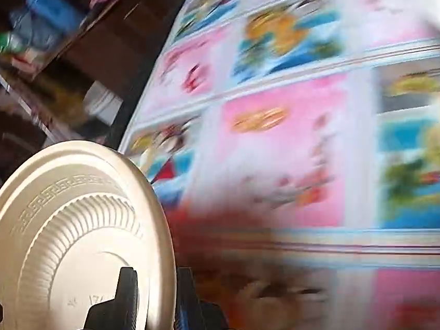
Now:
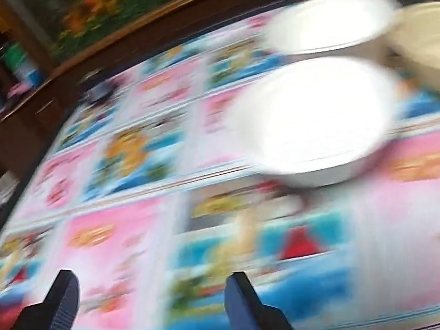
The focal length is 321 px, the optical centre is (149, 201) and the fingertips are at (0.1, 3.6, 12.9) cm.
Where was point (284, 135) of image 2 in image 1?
out of view
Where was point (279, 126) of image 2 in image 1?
out of view
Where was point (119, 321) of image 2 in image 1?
[326, 215]
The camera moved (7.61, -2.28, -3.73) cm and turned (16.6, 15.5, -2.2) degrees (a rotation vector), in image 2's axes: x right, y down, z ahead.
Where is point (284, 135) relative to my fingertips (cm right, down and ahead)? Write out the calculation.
Match in image 1: out of view, so can't triangulate
Depth ≈ 23.1 cm
Right of the camera ≈ 10.5 cm
Down from the camera ≈ -5.2 cm
Offset = (right, down, depth) − fingertips = (10.5, -5.2, 23.1) − (0.1, 3.6, 12.9) = (10.4, -8.8, 10.2) cm
If I closed now, would that point be between the fingertips? no
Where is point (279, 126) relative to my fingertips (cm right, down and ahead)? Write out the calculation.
Match in image 1: out of view, so can't triangulate
Depth ≈ 23.0 cm
Right of the camera ≈ 10.0 cm
Down from the camera ≈ -5.9 cm
Offset = (right, down, depth) − fingertips = (10.0, -5.9, 23.0) − (0.1, 3.6, 12.9) = (9.9, -9.5, 10.1) cm
If I closed now, would that point be between the fingertips? no
